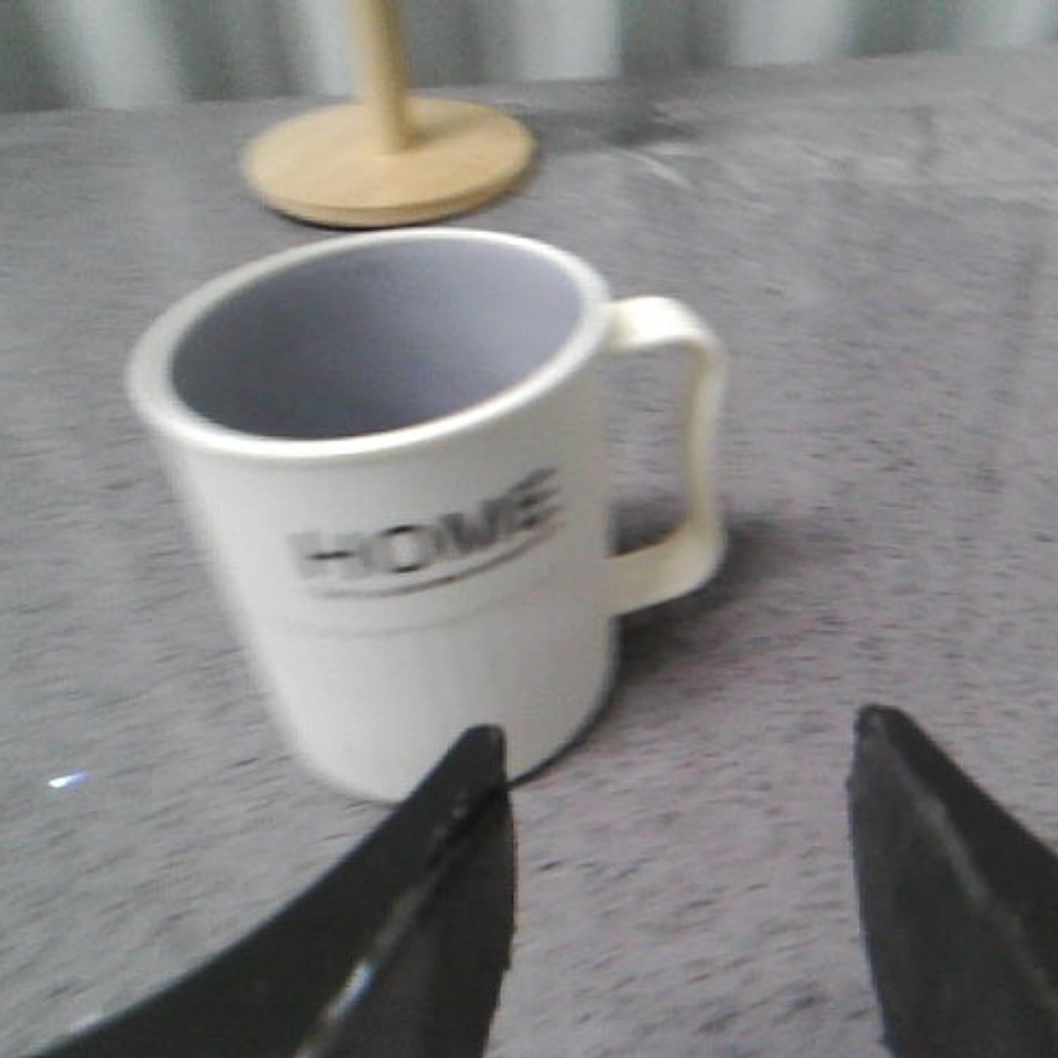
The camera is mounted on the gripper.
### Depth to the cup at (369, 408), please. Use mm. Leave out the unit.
240

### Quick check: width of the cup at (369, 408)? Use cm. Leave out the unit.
11.1

